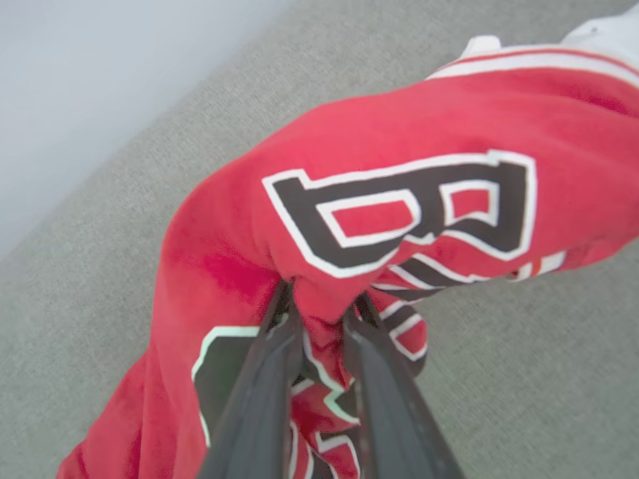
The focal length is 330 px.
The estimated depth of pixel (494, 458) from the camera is 155 mm.
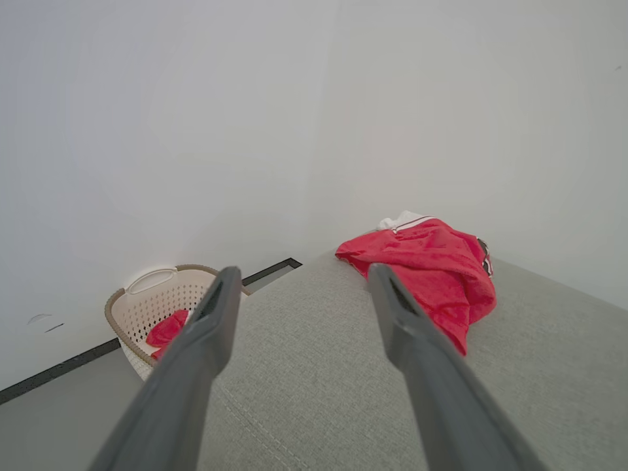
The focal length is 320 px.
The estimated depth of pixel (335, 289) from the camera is 409 mm.
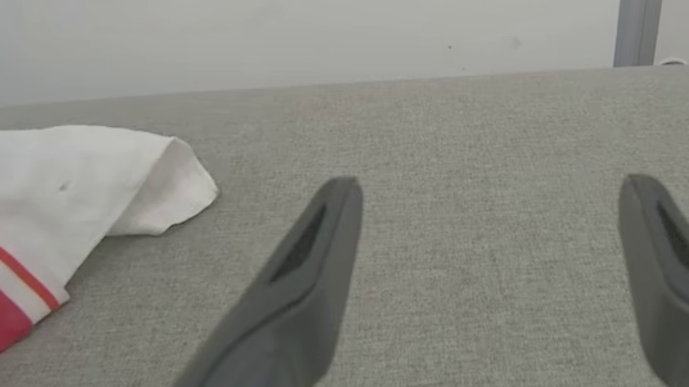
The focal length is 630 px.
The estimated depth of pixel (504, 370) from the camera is 232 mm.
